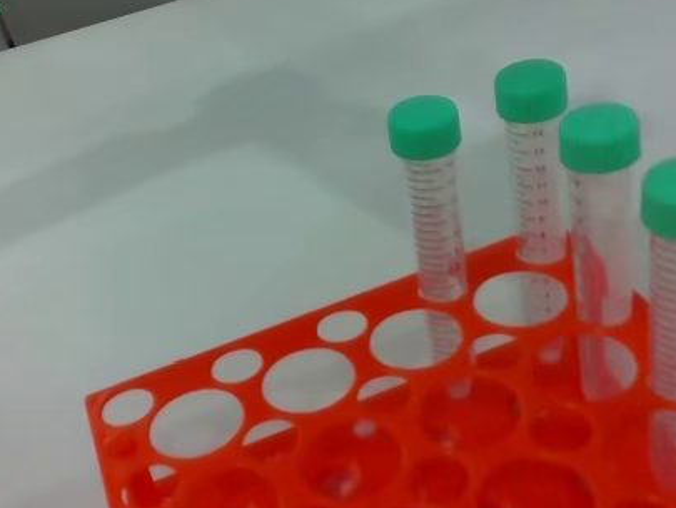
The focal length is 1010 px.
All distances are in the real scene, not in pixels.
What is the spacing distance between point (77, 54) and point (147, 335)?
13.12 inches

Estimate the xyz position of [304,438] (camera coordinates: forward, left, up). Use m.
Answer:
(0.303, 0.010, -0.055)

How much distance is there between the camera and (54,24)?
6.997ft

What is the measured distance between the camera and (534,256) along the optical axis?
12.61 inches

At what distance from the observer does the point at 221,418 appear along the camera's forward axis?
0.398 m

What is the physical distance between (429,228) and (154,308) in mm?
199

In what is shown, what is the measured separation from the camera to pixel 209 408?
15.91 inches

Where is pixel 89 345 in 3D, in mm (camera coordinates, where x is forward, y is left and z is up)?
(448, 111, -41)

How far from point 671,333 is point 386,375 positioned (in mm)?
87

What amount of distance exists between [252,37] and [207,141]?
135 millimetres

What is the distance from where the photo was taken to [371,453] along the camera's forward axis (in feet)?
1.006

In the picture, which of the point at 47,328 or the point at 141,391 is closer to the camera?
the point at 141,391

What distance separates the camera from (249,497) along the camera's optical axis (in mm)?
294

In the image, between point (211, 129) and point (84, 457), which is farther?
point (211, 129)

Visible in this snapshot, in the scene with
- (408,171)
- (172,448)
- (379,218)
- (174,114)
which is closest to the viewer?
(408,171)

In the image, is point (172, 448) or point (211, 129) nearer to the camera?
point (172, 448)

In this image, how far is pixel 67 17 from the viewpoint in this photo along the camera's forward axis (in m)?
2.125

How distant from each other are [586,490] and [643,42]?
1.260ft

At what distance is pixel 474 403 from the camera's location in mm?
308

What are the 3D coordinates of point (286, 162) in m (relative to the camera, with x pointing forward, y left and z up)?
(0.547, 0.028, 0.050)

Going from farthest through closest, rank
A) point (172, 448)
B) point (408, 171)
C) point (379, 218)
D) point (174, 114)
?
point (174, 114), point (379, 218), point (172, 448), point (408, 171)

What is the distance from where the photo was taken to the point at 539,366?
0.308m
